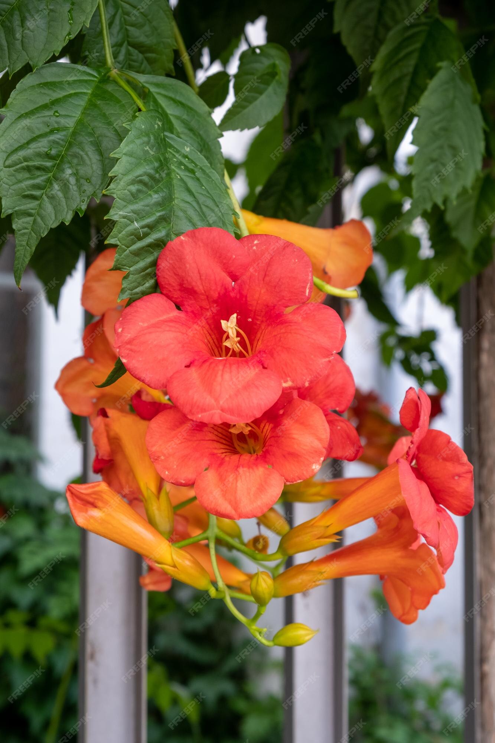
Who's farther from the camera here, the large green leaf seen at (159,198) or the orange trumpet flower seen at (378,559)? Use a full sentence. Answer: Between the large green leaf seen at (159,198) and the orange trumpet flower seen at (378,559), the greater distance from the camera belongs to the orange trumpet flower.
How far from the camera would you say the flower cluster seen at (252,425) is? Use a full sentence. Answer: Seen from the camera, the flower cluster seen at (252,425) lies at a depth of 11 inches.
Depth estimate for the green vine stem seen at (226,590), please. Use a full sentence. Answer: Along the camera's viewing axis, the green vine stem seen at (226,590) is 12 inches out.
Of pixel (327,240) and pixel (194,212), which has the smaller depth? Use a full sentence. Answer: Between pixel (327,240) and pixel (194,212), the one more in the foreground is pixel (194,212).
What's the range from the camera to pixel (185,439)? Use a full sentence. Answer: Along the camera's viewing axis, pixel (185,439) is 11 inches out.
